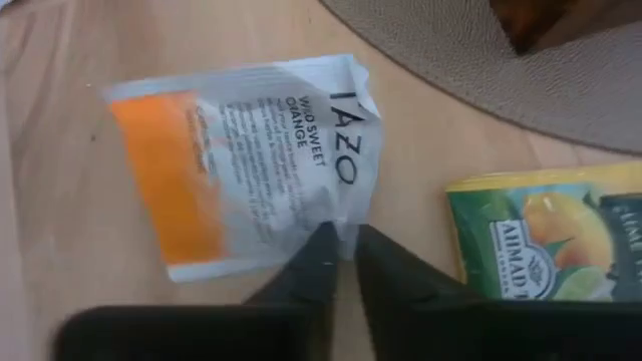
**Question:** Is the breadth of the orange-and-white tea sachet at pixel (241, 159) smaller than 4 cm?
**Answer:** No.

**Question:** For this image, determine the depth of the orange-and-white tea sachet at pixel (241, 159). Use cm.
**Answer:** Around 9.6 cm.

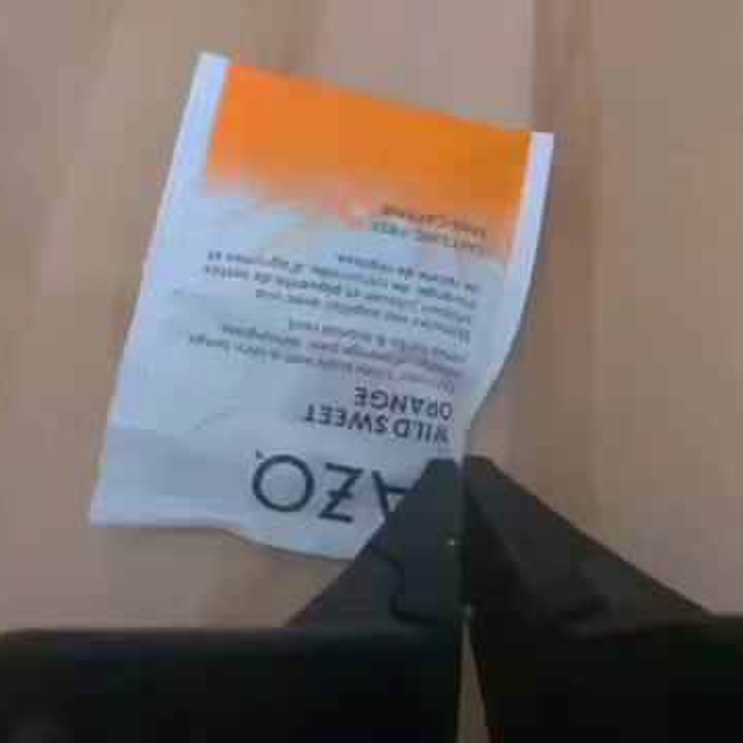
**Question:** For this image, determine the depth of the orange-and-white tea sachet at pixel (333, 310). Use cm.
**Answer:** Around 11.5 cm.

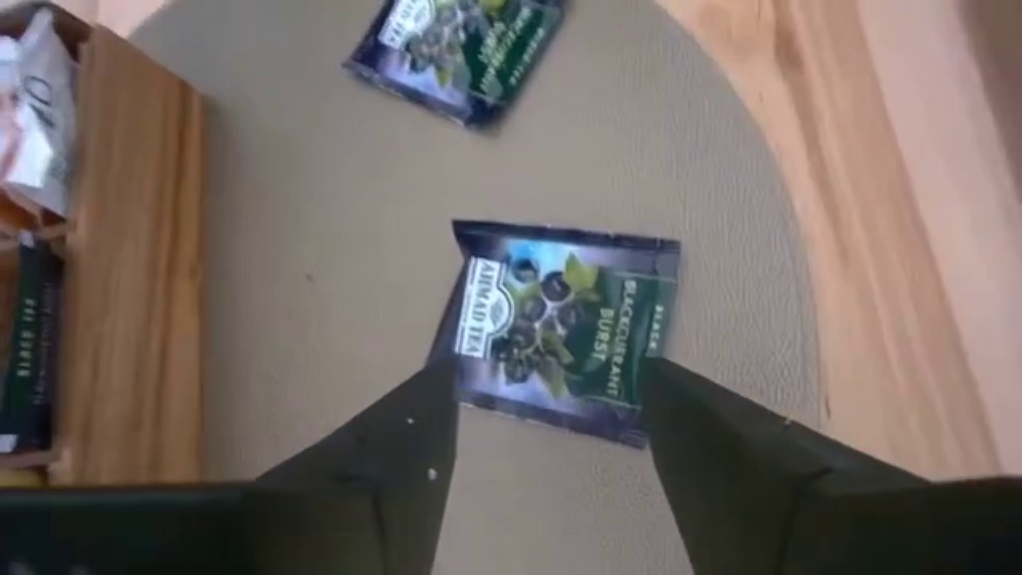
**Question:** For this image, determine the depth of the dark navy square tea sachet at pixel (562, 333). Use cm.
**Answer:** Around 16.9 cm.

